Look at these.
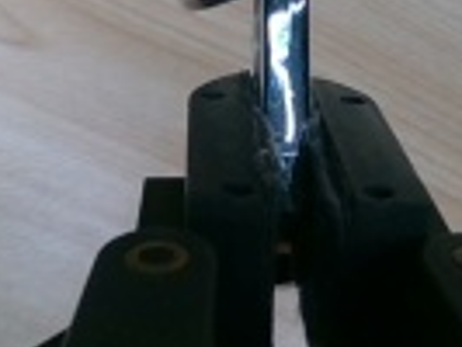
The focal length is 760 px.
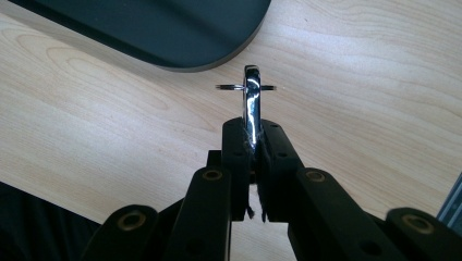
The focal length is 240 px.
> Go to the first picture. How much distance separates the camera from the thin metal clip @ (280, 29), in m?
0.091 metres
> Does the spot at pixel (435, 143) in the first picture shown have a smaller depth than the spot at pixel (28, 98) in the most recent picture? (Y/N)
Y
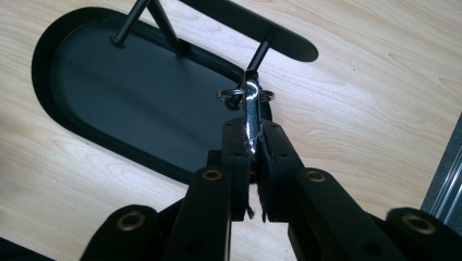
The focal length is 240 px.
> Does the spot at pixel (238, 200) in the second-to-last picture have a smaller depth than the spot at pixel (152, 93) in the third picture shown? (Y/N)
Y
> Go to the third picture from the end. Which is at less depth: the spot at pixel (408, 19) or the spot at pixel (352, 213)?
the spot at pixel (352, 213)
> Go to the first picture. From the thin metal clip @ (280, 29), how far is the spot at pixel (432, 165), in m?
0.106 metres
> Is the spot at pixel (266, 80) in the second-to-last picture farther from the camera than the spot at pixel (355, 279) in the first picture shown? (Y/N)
Y
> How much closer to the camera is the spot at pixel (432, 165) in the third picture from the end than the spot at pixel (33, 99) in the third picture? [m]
0.116 metres
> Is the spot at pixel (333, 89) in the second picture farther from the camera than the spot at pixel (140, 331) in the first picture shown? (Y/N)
Y
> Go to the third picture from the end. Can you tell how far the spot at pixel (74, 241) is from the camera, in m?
0.188 metres
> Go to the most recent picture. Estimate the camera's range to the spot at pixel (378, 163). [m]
0.311 metres
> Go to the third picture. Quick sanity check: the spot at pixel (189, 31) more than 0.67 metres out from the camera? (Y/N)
N
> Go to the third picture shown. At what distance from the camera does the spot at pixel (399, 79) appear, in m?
0.311 metres
